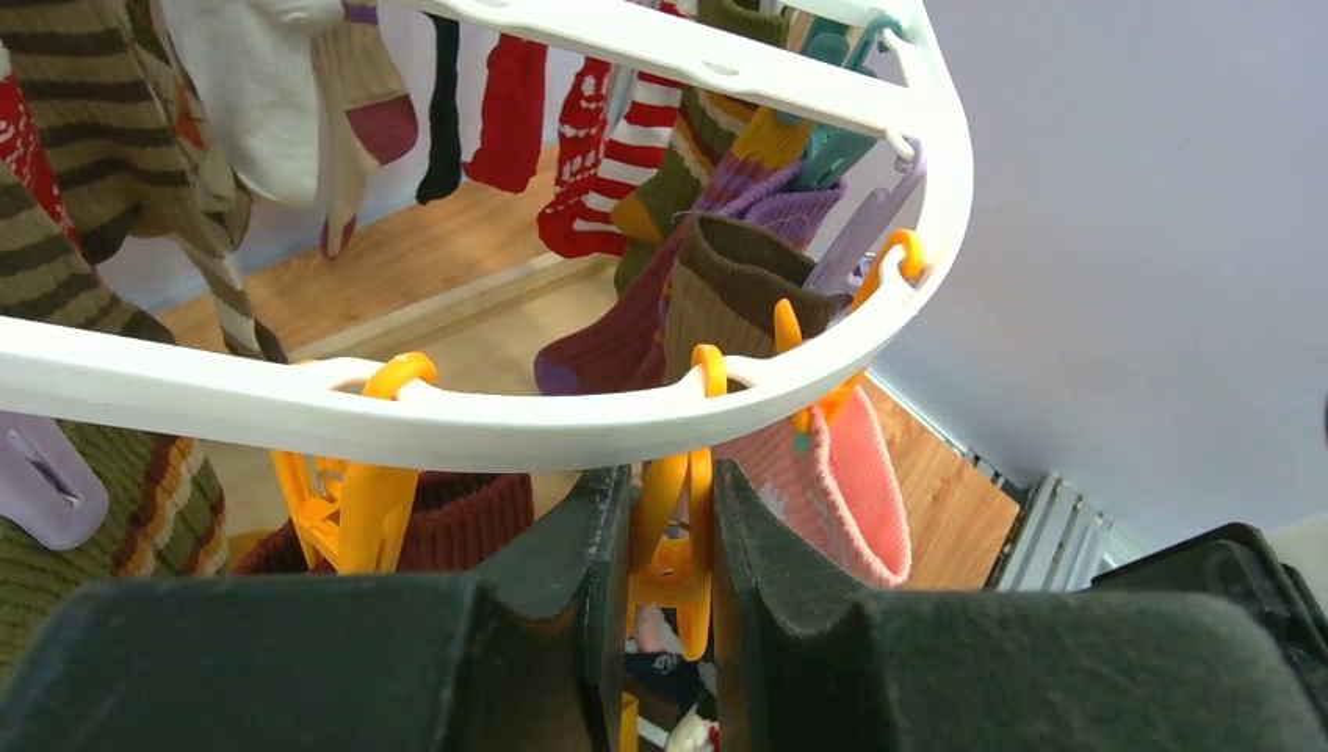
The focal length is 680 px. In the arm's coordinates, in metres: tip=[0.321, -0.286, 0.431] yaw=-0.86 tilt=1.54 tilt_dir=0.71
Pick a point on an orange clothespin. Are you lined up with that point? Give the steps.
Orange clothespin: at (674, 494)
Where the gripper would land if lowered vertically: (672, 466)
Error right in the picture ≈ -0.003 m
Error up in the picture ≈ -0.014 m
Picture right, in the arm's axes = (cos(yaw), sin(yaw)) = (cos(-0.86), sin(-0.86)) = (0.652, -0.758)
Picture up, in the arm's axes = (-sin(yaw), cos(yaw)) = (0.758, 0.652)
Move = error right * picture right + error up * picture up = -0.003 * (0.652, -0.758) + (-0.014) * (0.758, 0.652) = (-0.013, -0.007) m
New position = tip + move = (0.321, -0.286) + (-0.013, -0.007) = (0.308, -0.293) m
Length of the move = sqrt((-0.013)^2 + (-0.007)^2) = 0.015 m
Lined up (within 0.02 m)? 0.015 < 0.02, so yes
